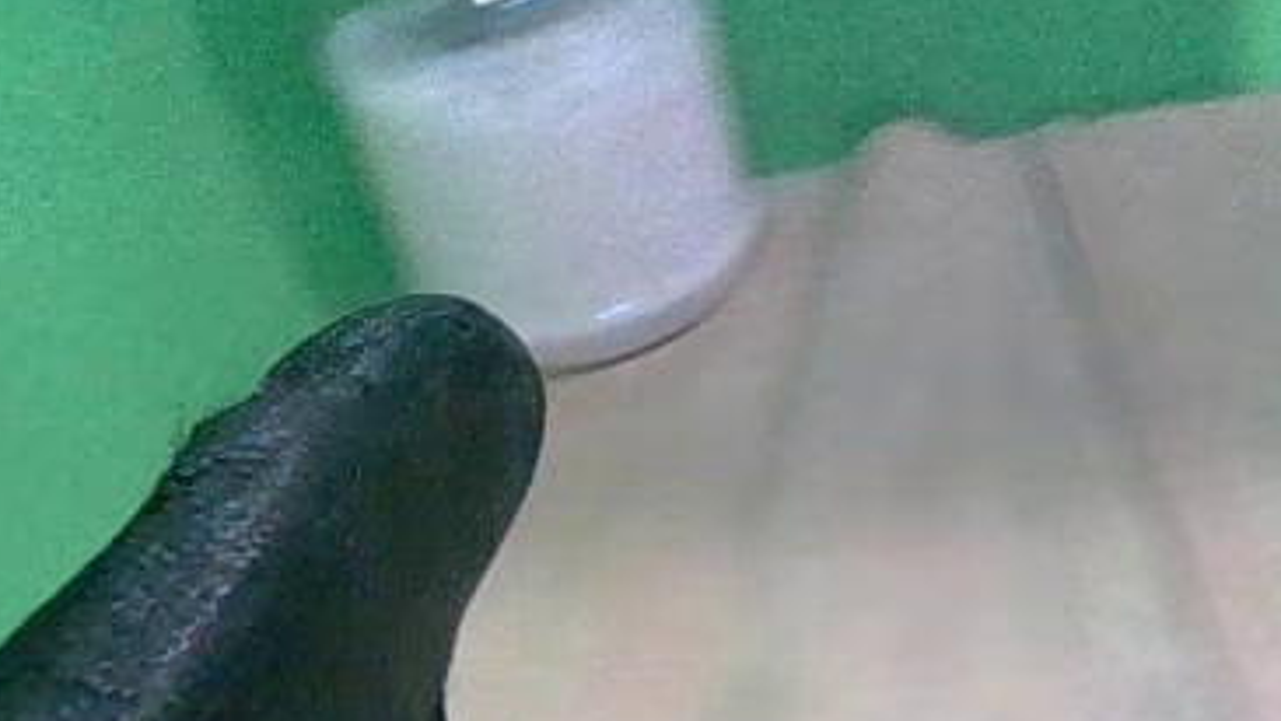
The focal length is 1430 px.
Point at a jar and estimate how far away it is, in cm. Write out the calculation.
Pixel: (526, 54)
Edges: (342, 103), (709, 11)
Size in the image = sqrt((709 - 342)**2 + (103 - 11)**2) = 378 px
Actual size ~ 10.7 cm
Distance from the camera = focal length * actual size / size in the image = 1430 * 10.7 / 378 = 40.5 cm
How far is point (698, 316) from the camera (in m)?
0.422
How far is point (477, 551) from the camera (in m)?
0.092
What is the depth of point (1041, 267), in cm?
42.0
